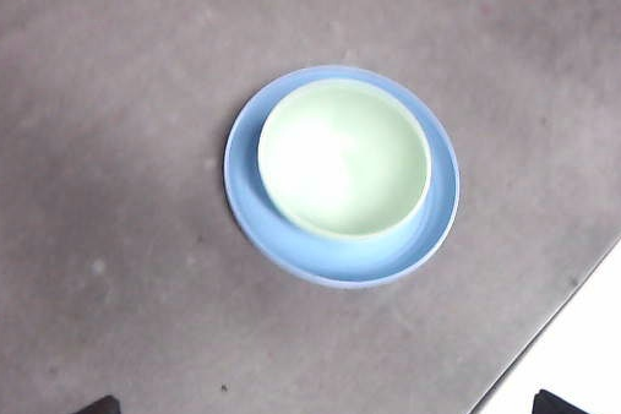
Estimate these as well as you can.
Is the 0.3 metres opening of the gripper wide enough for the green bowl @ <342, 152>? yes
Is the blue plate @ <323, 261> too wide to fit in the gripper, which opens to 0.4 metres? no
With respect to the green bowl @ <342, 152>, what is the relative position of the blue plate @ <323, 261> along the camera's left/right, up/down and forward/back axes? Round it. left: 0.02 metres, then down: 0.10 metres, then back: 0.03 metres
